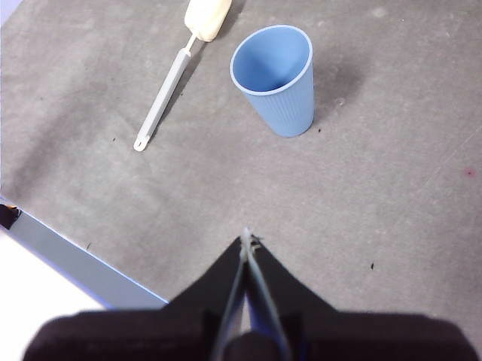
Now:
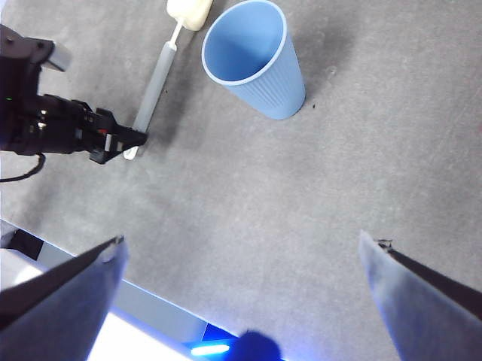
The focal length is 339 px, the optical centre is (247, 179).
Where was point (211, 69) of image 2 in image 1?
[237, 78]
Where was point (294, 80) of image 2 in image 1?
[308, 102]
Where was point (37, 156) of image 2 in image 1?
[39, 134]
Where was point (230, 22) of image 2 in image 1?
[260, 41]
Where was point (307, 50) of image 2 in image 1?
[320, 80]
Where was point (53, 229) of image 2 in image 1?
[43, 206]
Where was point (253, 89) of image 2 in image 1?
[272, 103]
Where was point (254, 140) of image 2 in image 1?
[259, 151]
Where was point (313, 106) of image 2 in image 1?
[319, 130]
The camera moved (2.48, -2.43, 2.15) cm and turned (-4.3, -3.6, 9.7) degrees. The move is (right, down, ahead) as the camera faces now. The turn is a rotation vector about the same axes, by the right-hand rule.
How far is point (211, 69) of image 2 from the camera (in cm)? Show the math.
Same point in image 1: (237, 78)
Lens distortion: small
With the camera's turn undone = (237, 78) rotated by (4.3, 3.6, -9.7) degrees = (239, 51)
Parallax in x = 239 - 211 = 28 px
Pixels from centre = 239 - 247 = -8 px
Depth = (focal length * move right - pixels from centre * move ahead) / parallax = (339 * 2.48 - (-8) * 2.15) / 28 = (840.72 - (-17.2)) / 28 = 857.92 / 28 = 30.6 cm
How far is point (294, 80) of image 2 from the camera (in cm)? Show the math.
Same point in image 1: (308, 102)
Lens distortion: small
With the camera's turn undone = (308, 102) rotated by (4.3, 3.6, -9.7) degrees = (315, 62)
Parallax in x = 315 - 294 = 21 px
Pixels from centre = 315 - 247 = 68 px
Depth = (focal length * move right - pixels from centre * move ahead) / parallax = (339 * 2.48 - 68 * 2.15) / 21 = (840.72 - 146.2) / 21 = 694.52 / 21 = 33.1 cm
